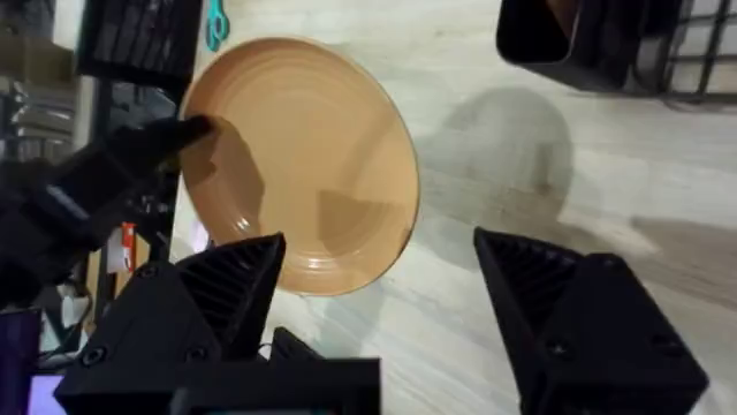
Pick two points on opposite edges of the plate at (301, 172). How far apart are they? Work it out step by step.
Physical span ≈ 17.2 cm
Opposite edges: (190, 87), (408, 237)
Span in the image = √((408 − 190)² + (237 − 87)²) = 265 px
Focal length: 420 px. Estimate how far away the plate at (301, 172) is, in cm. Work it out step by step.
Depth = focal length × physical span ÷ span in the image = 420 × 17.2 ÷ 265 = 27.3 cm
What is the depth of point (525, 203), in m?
0.39
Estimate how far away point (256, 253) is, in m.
0.17
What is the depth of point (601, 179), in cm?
34.8
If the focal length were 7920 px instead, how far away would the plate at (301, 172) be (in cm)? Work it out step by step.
Depth = focal length × physical span ÷ span in the image = 7920 × 17.2 ÷ 265 = 514.1 cm
